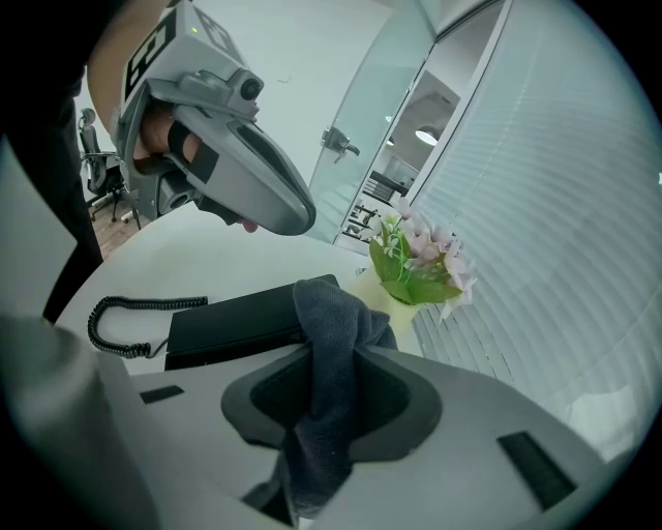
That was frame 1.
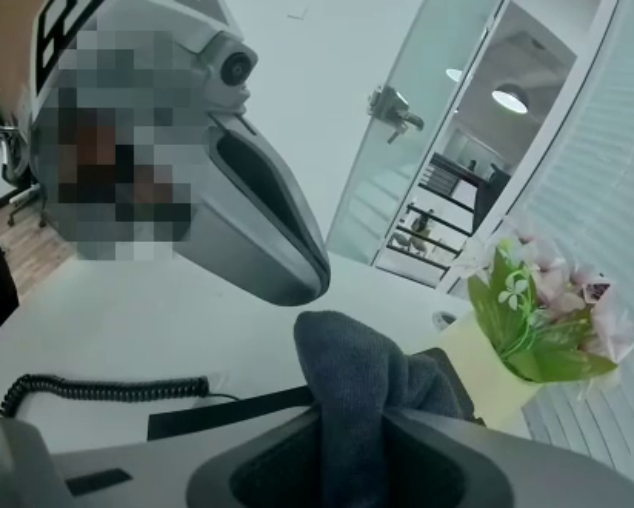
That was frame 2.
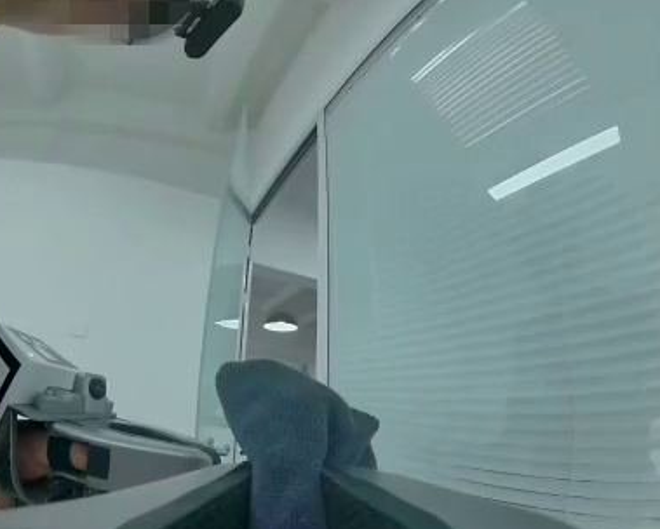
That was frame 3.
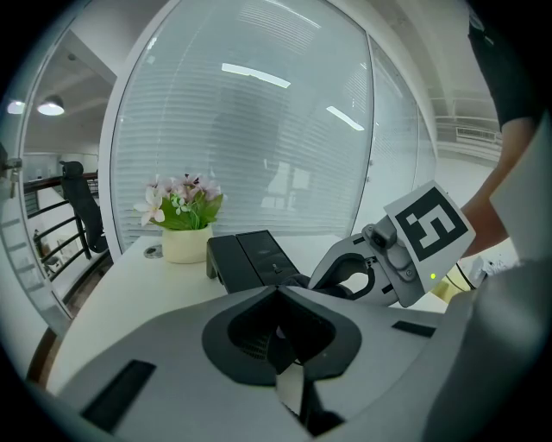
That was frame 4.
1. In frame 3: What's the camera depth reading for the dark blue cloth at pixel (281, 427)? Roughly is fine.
9 centimetres
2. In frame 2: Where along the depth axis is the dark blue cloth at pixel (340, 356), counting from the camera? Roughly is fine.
10 centimetres
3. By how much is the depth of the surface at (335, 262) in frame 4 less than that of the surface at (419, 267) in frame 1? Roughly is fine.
5 centimetres
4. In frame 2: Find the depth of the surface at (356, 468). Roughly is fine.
7 centimetres
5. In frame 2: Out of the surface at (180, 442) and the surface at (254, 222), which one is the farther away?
The surface at (254, 222)
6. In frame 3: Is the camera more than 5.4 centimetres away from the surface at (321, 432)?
Yes
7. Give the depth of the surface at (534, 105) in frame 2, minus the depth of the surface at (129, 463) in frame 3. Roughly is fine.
198 centimetres
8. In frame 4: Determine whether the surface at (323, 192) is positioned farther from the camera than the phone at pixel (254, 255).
Yes
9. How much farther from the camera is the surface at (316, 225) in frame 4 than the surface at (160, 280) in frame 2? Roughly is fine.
35 centimetres
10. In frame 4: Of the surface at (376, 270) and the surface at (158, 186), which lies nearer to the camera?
The surface at (376, 270)
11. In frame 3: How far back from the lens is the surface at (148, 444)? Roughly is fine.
10 centimetres
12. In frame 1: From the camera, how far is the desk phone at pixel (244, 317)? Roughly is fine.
13 centimetres
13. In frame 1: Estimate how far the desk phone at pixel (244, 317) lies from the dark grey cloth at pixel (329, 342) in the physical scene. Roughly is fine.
9 centimetres
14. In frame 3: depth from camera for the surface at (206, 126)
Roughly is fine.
199 centimetres
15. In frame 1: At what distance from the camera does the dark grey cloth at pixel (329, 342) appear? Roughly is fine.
10 centimetres
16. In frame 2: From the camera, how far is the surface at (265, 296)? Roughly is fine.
10 centimetres
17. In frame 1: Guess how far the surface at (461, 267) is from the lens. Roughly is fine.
16 centimetres
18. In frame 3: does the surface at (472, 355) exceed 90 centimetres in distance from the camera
No
